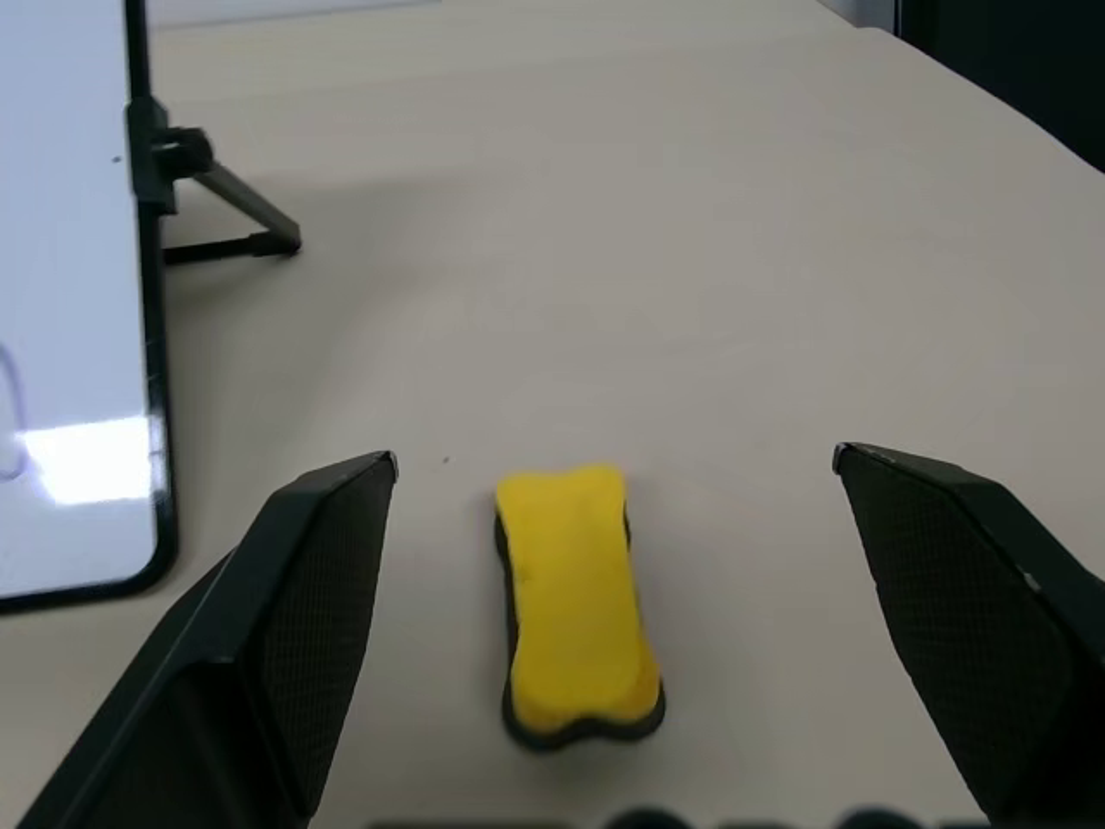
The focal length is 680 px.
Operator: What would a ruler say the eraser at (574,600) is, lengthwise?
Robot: 2.8 inches.
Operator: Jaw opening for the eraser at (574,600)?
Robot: 1.3 inches.
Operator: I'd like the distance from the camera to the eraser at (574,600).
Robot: 6.7 inches.
